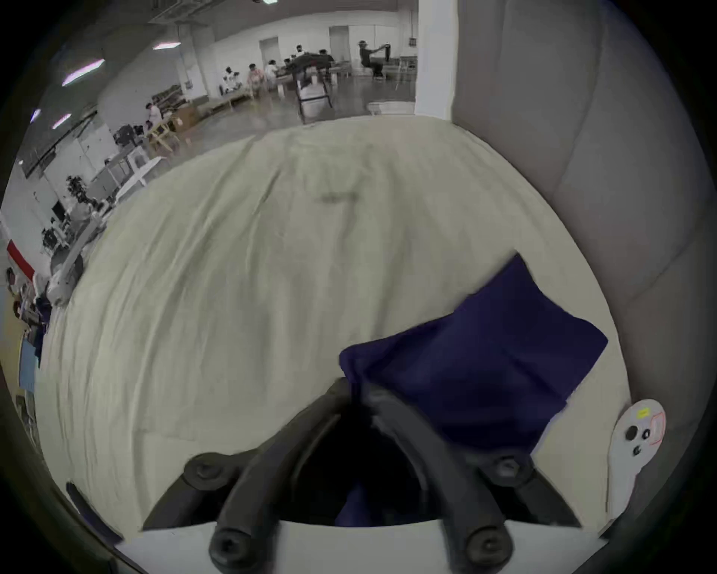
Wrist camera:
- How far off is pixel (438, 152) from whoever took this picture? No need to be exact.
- 257 mm
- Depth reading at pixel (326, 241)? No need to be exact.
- 172 mm
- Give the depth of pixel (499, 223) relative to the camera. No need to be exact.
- 178 mm
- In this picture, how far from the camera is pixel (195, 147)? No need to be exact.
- 2100 mm
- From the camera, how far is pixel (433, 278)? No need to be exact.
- 149 mm
